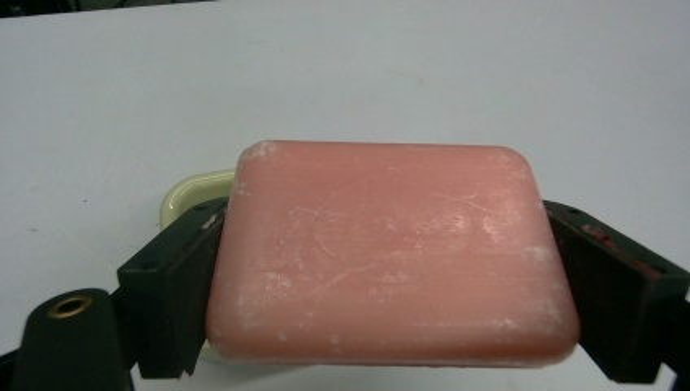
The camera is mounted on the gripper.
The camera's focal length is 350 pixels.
Prompt: How far away from the viewer does the point at [88, 137] sit?
A. 1.0 inches
B. 8.5 inches
C. 4.2 inches
D. 2.1 inches
Response: B. 8.5 inches

Prompt: Which would the camera see as farther away: the point at [620, 194] or the point at [228, 285]?
A. the point at [228, 285]
B. the point at [620, 194]
Response: B. the point at [620, 194]

Prompt: Depth check: which is nearer the camera, the point at [74, 352] or the point at [298, 93]?
A. the point at [74, 352]
B. the point at [298, 93]
Response: A. the point at [74, 352]

Prompt: How much distance separates the camera from the point at [575, 267]?
A. 3.0 inches
B. 1.6 inches
Response: A. 3.0 inches

Prompt: Is the camera more than 10 inches away from the point at [168, 153]?
A. Yes
B. No
Response: B. No

Prompt: what is distance between the point at [620, 194] and the point at [575, 267]
A. 13.0 inches
B. 8.9 inches
Response: B. 8.9 inches

